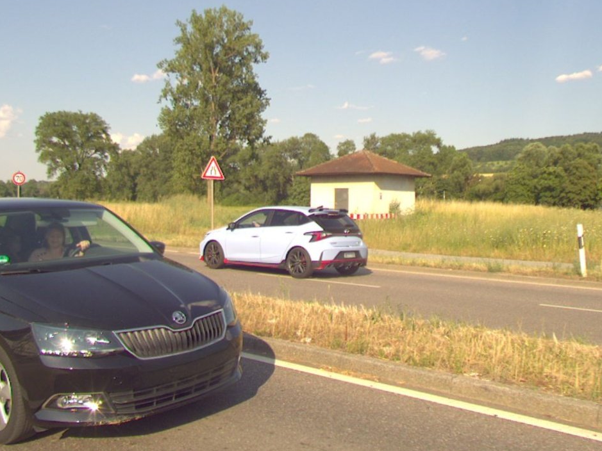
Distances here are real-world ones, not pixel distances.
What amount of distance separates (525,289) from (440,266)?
9.82 feet

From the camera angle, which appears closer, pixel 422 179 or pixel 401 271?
pixel 401 271

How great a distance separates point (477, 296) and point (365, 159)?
29646 millimetres

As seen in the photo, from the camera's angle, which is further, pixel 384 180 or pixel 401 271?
pixel 384 180

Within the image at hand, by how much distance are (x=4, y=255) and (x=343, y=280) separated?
740 centimetres

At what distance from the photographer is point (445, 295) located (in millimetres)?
11040

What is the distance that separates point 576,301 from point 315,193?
30688mm

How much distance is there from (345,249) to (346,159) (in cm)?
2929

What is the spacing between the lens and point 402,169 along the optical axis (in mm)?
40950

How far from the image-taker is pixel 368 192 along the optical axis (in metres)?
38.1

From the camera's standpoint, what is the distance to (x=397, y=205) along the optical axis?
39.7 meters

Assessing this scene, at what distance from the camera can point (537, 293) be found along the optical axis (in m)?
11.6

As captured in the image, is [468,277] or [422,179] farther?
[422,179]

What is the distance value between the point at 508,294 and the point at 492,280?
2783mm

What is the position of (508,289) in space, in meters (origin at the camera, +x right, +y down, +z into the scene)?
(3.85, 1.14, 12.04)

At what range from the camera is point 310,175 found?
40.1 m

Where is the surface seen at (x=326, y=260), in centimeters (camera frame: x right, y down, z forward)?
(49, 64, 1234)

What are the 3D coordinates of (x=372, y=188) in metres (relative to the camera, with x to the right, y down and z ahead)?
(4.24, -2.13, 37.88)

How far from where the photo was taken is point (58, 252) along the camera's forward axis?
6.11 metres

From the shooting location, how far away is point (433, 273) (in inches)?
583

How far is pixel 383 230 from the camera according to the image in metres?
12.3

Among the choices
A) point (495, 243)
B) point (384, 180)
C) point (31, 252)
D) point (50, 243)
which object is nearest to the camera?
point (50, 243)

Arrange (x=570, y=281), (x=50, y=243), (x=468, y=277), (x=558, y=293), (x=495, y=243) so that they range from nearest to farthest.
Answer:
(x=50, y=243)
(x=558, y=293)
(x=570, y=281)
(x=468, y=277)
(x=495, y=243)
